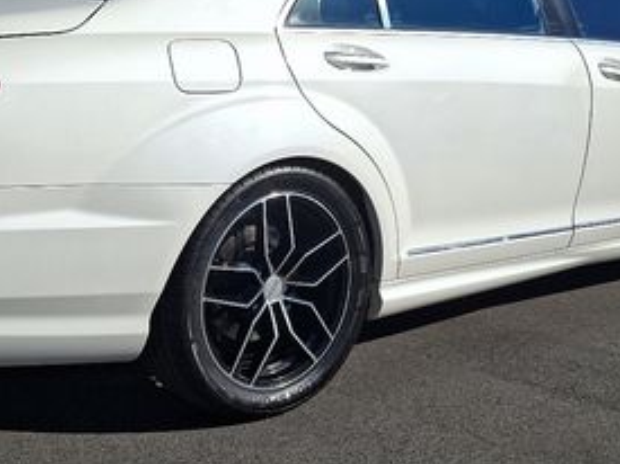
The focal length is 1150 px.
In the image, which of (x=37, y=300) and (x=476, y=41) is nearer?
(x=37, y=300)

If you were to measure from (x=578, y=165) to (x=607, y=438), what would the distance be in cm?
111

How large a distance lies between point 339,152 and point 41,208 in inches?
36.1

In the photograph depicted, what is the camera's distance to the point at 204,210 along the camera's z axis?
122 inches

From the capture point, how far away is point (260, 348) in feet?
11.2

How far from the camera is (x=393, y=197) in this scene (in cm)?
357

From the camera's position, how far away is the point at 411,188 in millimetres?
3617

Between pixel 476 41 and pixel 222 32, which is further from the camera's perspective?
pixel 476 41

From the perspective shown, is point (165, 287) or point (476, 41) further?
point (476, 41)

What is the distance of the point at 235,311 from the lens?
3.33 meters

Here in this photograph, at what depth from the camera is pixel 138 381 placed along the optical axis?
12.1 feet

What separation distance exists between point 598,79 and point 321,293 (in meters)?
1.43

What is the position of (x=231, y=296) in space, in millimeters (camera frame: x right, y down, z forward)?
(-226, 181, 3294)

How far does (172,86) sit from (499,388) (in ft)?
4.84

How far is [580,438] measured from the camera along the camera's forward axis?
3.40 metres

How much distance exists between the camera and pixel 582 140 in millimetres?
4150

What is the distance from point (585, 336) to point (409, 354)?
0.70 metres

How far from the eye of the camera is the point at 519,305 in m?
4.60

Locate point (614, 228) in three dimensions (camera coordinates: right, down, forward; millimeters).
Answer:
(1139, -18, 4404)

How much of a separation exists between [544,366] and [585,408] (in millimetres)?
350

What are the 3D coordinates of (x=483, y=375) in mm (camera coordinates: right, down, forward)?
(562, 461, 3839)
